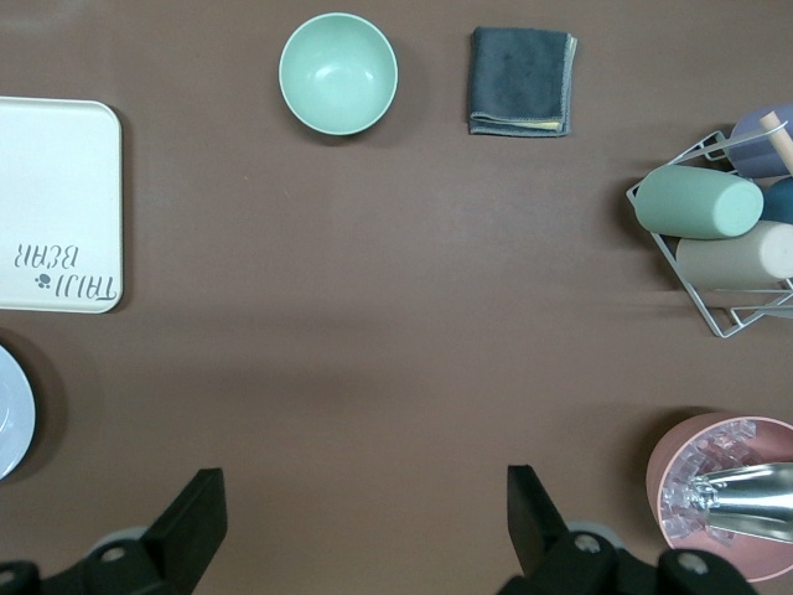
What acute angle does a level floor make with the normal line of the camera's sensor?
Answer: 85°.
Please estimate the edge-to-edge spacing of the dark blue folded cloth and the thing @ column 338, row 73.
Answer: 3 inches.
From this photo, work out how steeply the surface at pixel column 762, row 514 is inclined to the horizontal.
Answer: 18°.
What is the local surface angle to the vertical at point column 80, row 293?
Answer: 89°.
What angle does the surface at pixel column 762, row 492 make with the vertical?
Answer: 66°.
